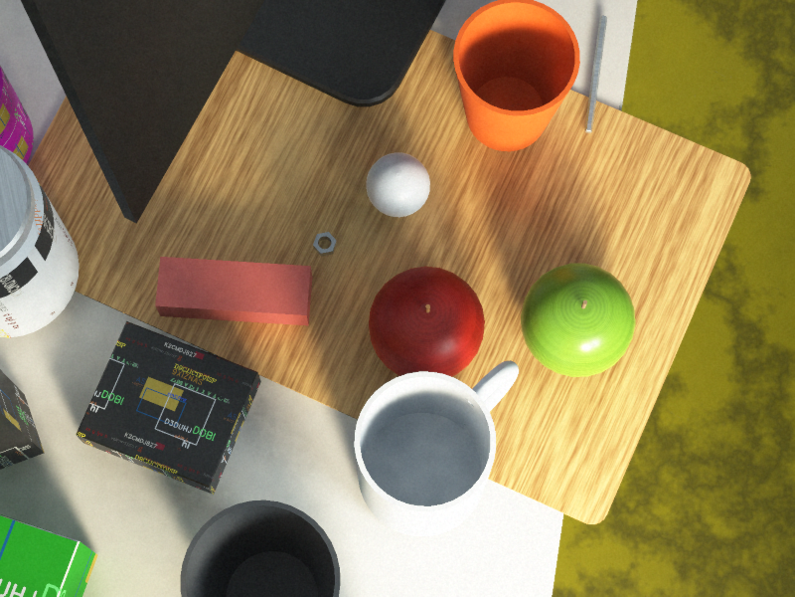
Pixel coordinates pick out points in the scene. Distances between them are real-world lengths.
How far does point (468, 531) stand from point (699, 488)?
33.42 inches

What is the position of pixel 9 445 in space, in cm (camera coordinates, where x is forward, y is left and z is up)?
(102.1, 22.5, -8.5)

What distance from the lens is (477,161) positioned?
1.117 meters

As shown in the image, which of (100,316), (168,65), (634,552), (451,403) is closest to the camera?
(168,65)

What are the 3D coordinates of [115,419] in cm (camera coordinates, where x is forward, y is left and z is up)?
(104.6, 16.7, -7.2)

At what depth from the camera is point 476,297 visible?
1.049 m

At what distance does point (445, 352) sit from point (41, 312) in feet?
0.804

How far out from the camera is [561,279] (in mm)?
1038

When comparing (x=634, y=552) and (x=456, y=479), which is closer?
(x=456, y=479)

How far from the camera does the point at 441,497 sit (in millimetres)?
1058

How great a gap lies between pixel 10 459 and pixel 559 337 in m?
0.335

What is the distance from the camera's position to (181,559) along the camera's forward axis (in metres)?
1.054

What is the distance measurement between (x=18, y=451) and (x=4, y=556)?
77 millimetres

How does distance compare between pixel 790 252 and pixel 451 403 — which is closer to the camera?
pixel 451 403

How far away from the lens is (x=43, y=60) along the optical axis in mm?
1137

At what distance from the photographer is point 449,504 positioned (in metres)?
0.956

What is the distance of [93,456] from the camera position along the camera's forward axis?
3.510 ft
